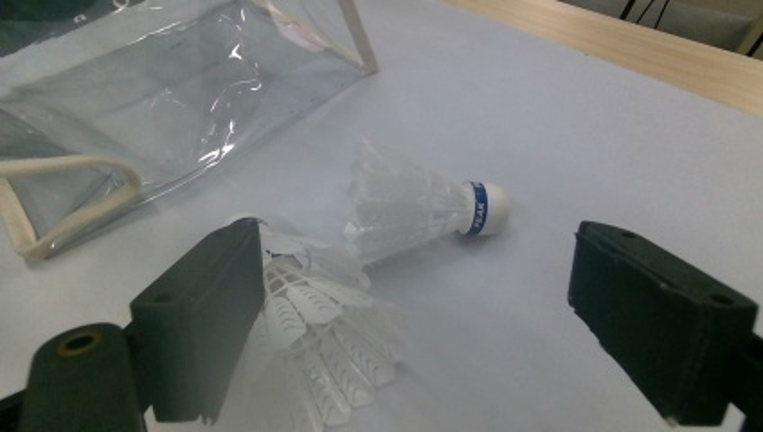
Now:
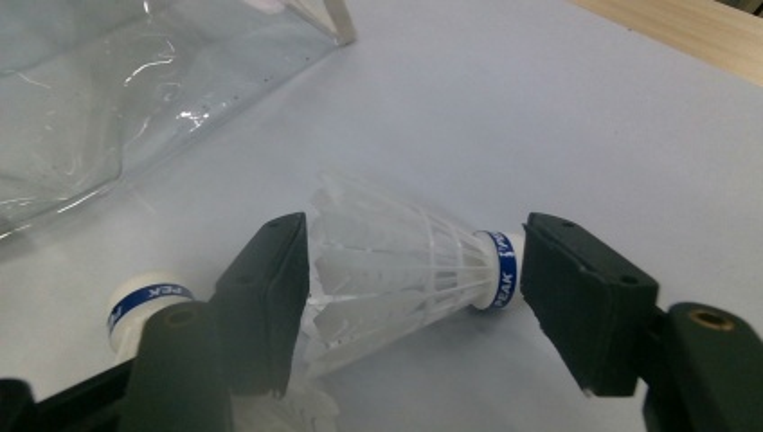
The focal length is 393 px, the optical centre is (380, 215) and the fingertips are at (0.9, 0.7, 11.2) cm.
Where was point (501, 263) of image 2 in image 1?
[476, 199]
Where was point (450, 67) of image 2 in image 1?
[449, 86]
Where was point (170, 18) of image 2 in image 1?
[243, 61]
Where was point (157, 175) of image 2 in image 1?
[240, 163]
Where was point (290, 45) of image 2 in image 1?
[329, 76]
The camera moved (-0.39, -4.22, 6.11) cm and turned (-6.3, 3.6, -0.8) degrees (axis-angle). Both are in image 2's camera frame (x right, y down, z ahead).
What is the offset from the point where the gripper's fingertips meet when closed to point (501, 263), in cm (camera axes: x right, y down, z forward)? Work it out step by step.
In image 1: (476, 199)
Lens distortion: small
With the camera's turn undone = (476, 199) rotated by (6.3, -3.6, 0.8) degrees = (452, 157)
Shift in y = 157 - 263 = -106 px
Pixels from centre = 157 - 215 = -58 px
Depth = (focal length * move down - pixels from centre * move ahead) / shift = (393 * (-4.22) - (-58) * 6.11) / (-106) = (-1658.46 - (-354.38)) / (-106) = -1304.08 / (-106) = 12.3 cm
Right of the camera = (x - centre x) * depth / focal length = (501 - 380) * 12.3 / 393 = 3.8 cm
Down from the camera = (y - centre y) * depth / focal length = (263 - 215) * 12.3 / 393 = 1.5 cm
From the fingertips = (right, down, depth) - fingertips = (3.8, 1.5, 12.3) - (0.9, 0.7, 11.2) = (2.9, 0.8, 1.1) cm
Between the fingers? maybe
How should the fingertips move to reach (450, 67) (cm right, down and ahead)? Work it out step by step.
In image 1: (449, 86)
Lens distortion: small
With the camera's turn undone = (449, 86) rotated by (6.3, -3.6, 0.8) degrees = (428, 38)
Shift in y = 38 - 67 = -29 px
Pixels from centre = 38 - 215 = -177 px
Depth = (focal length * move down - pixels from centre * move ahead) / shift = (393 * (-4.22) - (-177) * 6.11) / (-29) = (-1658.46 - (-1081.47)) / (-29) = -576.99 / (-29) = 19.9 cm
Right of the camera = (x - centre x) * depth / focal length = (450 - 380) * 19.9 / 393 = 3.5 cm
Down from the camera = (y - centre y) * depth / focal length = (67 - 215) * 19.9 / 393 = -7.5 cm
From the fingertips = (right, down, depth) - fingertips = (3.5, -7.5, 19.9) - (0.9, 0.7, 11.2) = (2.6, -8.2, 8.7) cm
Between the fingers? no
